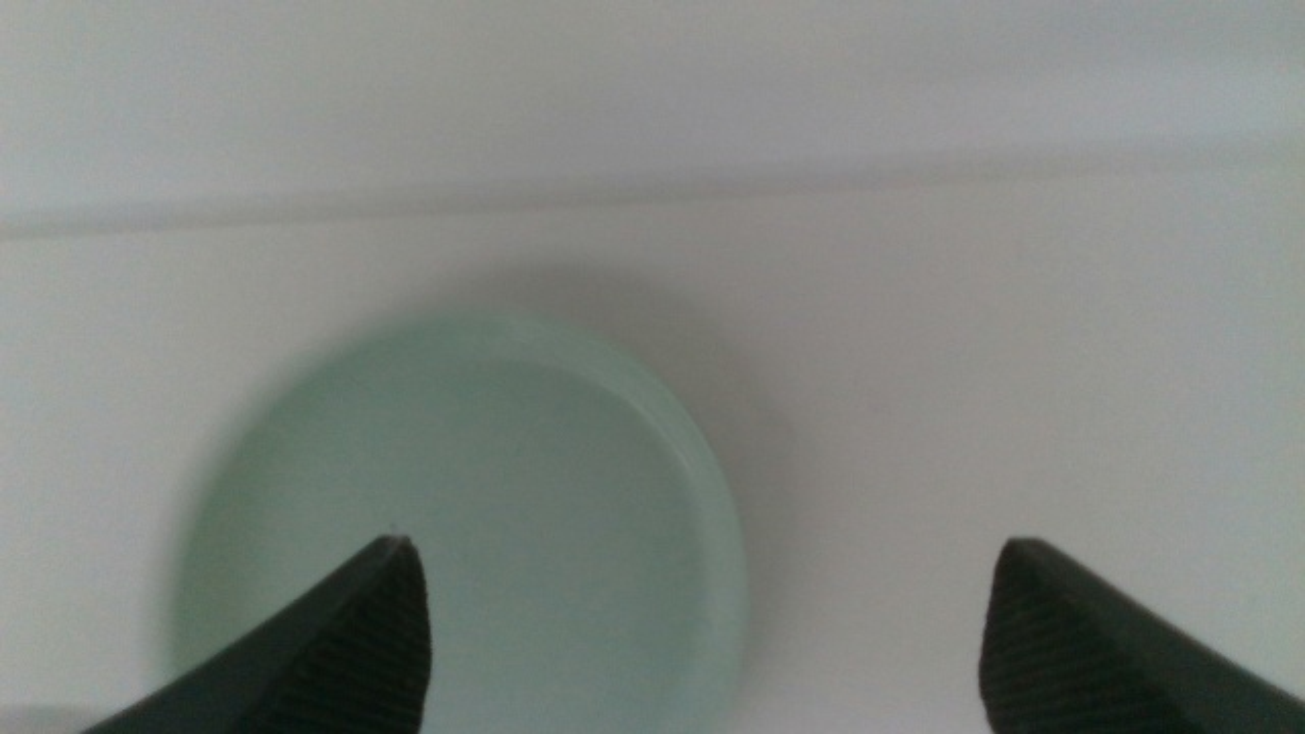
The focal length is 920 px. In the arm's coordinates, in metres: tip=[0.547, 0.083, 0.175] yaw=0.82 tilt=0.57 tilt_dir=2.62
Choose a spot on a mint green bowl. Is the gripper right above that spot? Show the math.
Mint green bowl: pixel (486, 437)
Going straight down, the gripper lands at: (754, 574)
Error right in the picture ≈ -0.088 m
Error up in the picture ≈ 0.043 m
Picture right, in the arm's axes = (cos(yaw), sin(yaw)) = (cos(0.82), sin(0.82)) = (0.682, 0.731)
Picture up, in the arm's axes = (-sin(yaw), cos(yaw)) = (-0.731, 0.682)
Move = error right × picture right + error up × picture up = -0.088 × (0.682, 0.731) + 0.043 × (-0.731, 0.682) = (-0.091, -0.035) m
Goal = tip + move = (0.547, 0.083) + (-0.091, -0.035) = (0.456, 0.048) m
Distance to move = √((-0.091)² + (-0.035)²) = 0.097 m
Lined up (within 0.02 m)? 0.097 ≥ 0.02, so no
